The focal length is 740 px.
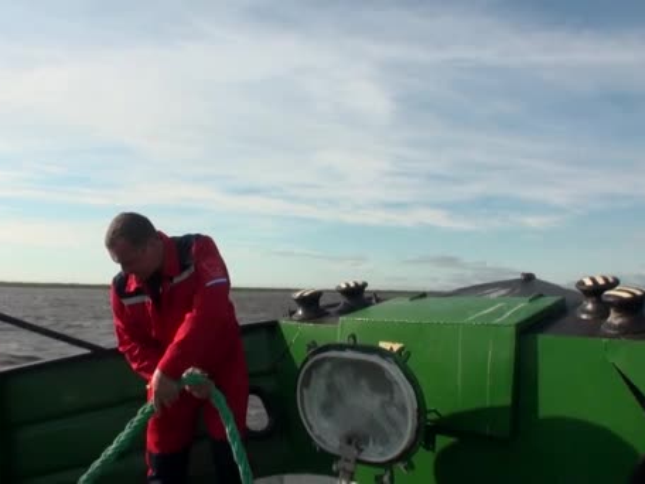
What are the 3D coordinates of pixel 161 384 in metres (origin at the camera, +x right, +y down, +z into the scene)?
(-0.65, 0.57, 2.98)

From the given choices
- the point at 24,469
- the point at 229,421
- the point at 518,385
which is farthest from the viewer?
the point at 24,469

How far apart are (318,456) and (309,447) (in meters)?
0.09

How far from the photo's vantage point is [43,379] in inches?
184

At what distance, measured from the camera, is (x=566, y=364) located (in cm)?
339

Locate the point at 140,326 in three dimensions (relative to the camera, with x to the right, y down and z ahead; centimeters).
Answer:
(-94, 43, 381)

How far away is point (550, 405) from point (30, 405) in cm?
317

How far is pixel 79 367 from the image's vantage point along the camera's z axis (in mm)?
4729

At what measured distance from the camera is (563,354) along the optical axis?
339cm

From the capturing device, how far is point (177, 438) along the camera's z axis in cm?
387

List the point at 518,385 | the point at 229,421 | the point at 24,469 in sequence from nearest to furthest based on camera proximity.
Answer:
1. the point at 229,421
2. the point at 518,385
3. the point at 24,469

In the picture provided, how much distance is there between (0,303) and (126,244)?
2448 inches

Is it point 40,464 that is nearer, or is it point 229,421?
point 229,421

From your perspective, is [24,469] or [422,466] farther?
[24,469]

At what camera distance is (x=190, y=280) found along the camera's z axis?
355 cm

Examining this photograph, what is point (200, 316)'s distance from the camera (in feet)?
10.8

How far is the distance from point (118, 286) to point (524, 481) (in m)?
2.20

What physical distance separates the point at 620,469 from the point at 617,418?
22 cm

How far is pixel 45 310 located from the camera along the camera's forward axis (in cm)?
4356

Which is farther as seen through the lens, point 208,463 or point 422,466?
point 208,463

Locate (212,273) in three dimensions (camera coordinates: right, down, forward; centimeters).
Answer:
(-51, 15, 346)

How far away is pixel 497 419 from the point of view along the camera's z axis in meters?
3.47

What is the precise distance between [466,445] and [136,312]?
177cm
